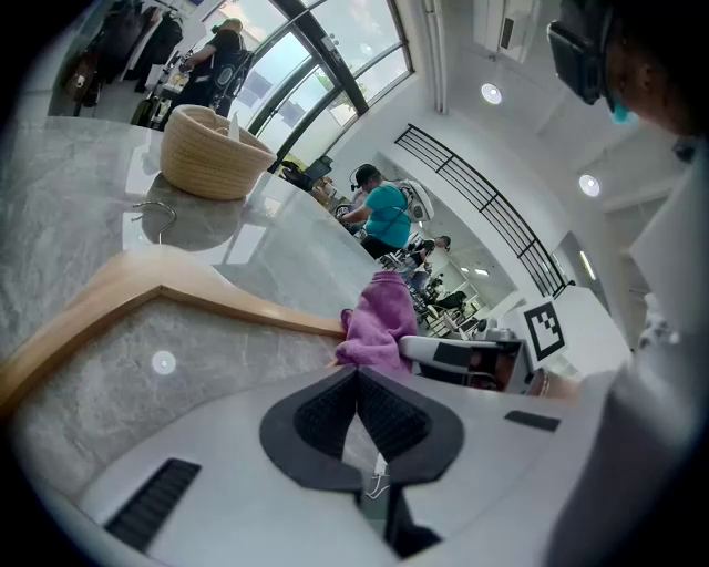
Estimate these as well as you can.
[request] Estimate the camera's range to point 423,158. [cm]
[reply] Point 423,158 sits about 370.5 centimeters away.
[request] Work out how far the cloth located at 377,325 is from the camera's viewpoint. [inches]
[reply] Somewhere near 7.9 inches.
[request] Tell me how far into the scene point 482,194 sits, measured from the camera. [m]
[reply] Depth: 3.366 meters.
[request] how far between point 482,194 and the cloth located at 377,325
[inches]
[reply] They're about 201.3 inches apart.
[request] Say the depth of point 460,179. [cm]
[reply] Close to 350.0 centimeters.
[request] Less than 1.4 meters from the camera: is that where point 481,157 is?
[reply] nope
